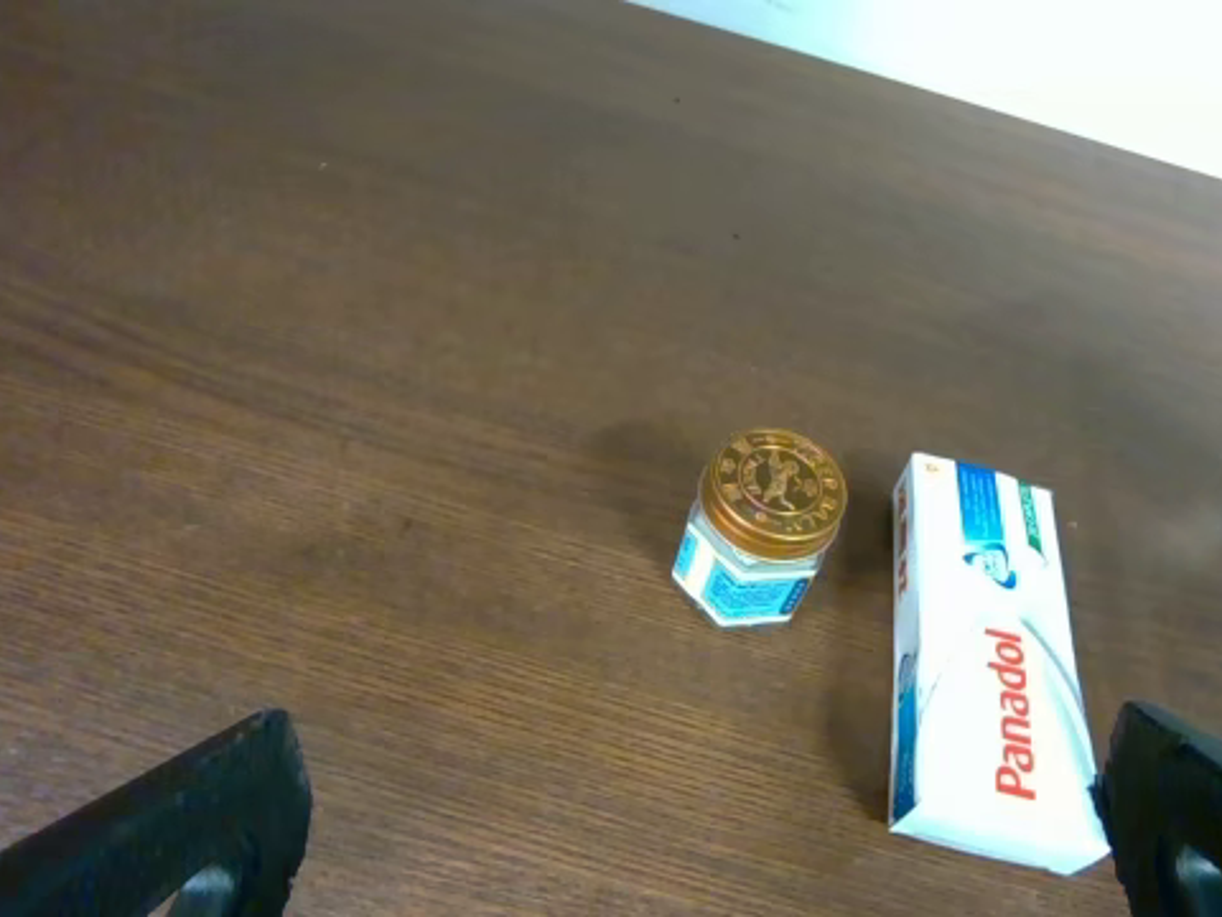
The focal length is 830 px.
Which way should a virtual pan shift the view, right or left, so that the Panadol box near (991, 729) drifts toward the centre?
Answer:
right
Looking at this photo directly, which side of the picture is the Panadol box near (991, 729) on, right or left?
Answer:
right
